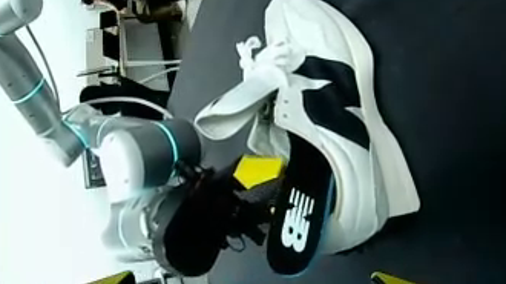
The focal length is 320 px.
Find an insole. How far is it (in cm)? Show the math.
Location: (305, 198)
Edge pixels: (276, 201), (329, 213)
Span in the image = sqrt((329 - 276)**2 + (213 - 201)**2) = 54 px
Actual span ~ 4.3 cm
Depth = focal length * actual span / span in the image = 320 * 4.3 / 54 = 25.5 cm
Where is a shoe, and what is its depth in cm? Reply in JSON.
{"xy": [315, 65], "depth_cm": 29.7}
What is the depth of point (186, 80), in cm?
89.1
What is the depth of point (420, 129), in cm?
26.2
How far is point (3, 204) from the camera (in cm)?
252.2
